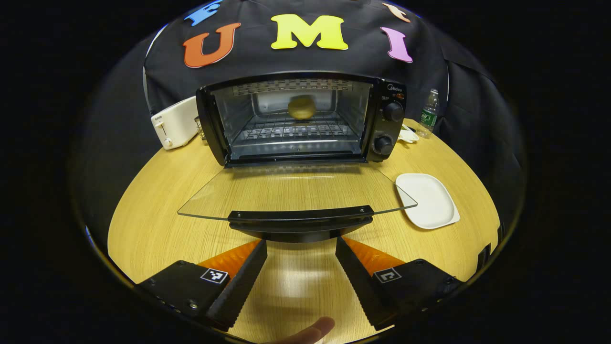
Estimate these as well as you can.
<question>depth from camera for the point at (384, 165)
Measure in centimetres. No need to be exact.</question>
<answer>30 centimetres</answer>
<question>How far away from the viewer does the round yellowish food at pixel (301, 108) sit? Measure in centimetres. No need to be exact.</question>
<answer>34 centimetres</answer>
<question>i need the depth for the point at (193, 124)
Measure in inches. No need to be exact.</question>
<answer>17 inches</answer>
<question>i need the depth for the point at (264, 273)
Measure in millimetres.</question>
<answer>144 millimetres</answer>
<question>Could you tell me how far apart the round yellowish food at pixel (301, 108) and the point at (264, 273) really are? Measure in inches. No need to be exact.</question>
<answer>15 inches</answer>
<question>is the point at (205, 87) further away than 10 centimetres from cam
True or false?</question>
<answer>True</answer>
